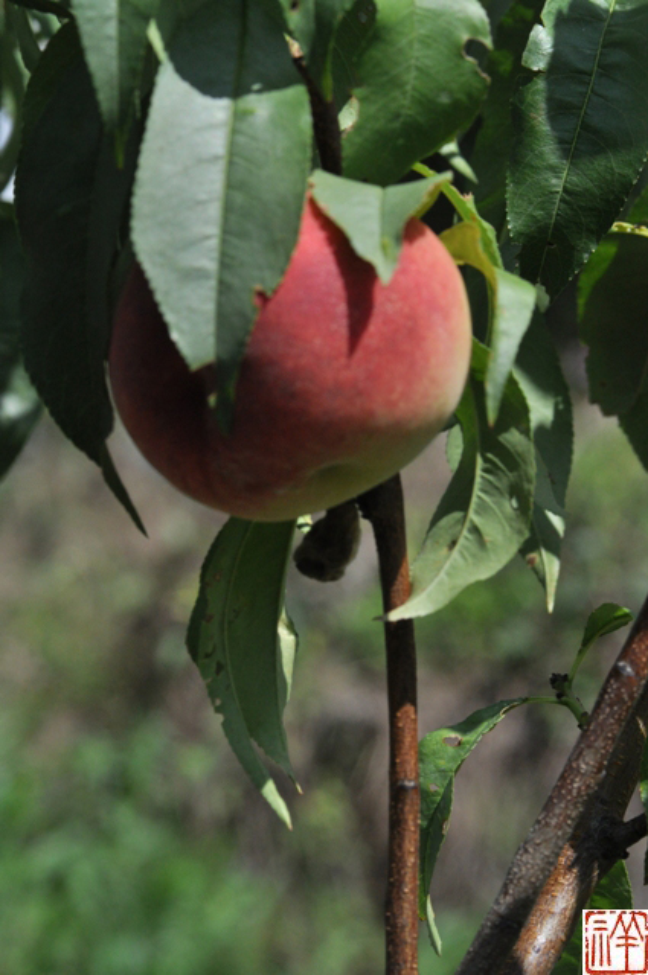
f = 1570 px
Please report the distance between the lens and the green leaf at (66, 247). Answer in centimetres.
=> about 34.5 cm
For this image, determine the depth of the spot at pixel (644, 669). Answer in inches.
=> about 14.8 in
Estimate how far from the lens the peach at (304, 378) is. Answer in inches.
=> about 11.9 in
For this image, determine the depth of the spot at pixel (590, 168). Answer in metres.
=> about 0.365 m
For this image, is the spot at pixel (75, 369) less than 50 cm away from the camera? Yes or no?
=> yes
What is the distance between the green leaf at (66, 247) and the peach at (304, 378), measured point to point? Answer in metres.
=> about 0.075 m
